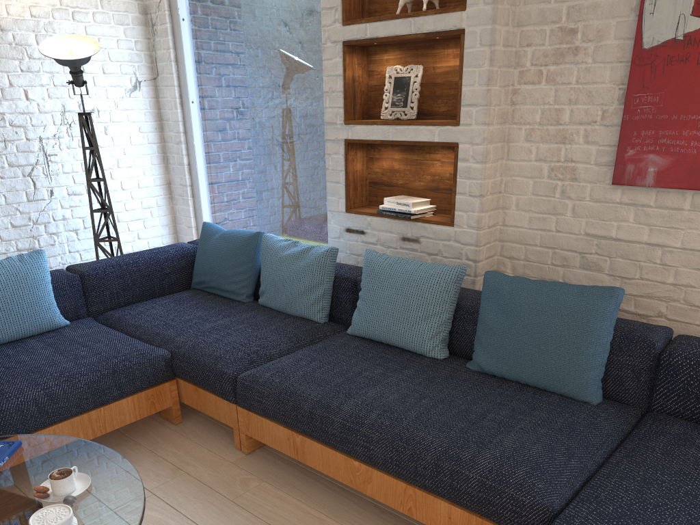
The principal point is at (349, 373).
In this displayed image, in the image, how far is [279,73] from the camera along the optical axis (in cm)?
358

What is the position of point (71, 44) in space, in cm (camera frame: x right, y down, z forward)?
(-162, -192, 347)

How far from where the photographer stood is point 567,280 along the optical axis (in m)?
2.71

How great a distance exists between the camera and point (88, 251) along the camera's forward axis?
4190 mm

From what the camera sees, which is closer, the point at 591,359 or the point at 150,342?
the point at 591,359

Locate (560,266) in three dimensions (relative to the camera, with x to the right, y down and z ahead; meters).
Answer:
(0.95, -0.49, 2.71)

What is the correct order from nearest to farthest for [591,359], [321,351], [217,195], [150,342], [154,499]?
[591,359] < [154,499] < [321,351] < [150,342] < [217,195]

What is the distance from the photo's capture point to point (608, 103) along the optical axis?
7.76ft

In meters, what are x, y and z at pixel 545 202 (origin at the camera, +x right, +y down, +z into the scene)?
(0.87, -0.76, 2.66)

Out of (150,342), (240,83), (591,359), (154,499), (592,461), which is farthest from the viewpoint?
(240,83)

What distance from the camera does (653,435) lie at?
78.2 inches

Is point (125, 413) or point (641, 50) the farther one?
point (125, 413)

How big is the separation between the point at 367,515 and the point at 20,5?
3590 mm

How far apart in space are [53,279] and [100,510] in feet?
6.19

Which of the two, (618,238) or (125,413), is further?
(125,413)

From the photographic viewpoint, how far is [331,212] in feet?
10.8

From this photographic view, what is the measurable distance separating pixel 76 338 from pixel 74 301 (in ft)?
1.33

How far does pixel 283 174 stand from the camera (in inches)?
151

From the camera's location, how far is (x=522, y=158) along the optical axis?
2.67m

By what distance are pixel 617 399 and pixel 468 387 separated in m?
0.56

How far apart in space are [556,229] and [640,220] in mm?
351

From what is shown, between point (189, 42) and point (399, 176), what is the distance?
200 centimetres

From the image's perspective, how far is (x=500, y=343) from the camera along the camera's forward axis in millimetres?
2322
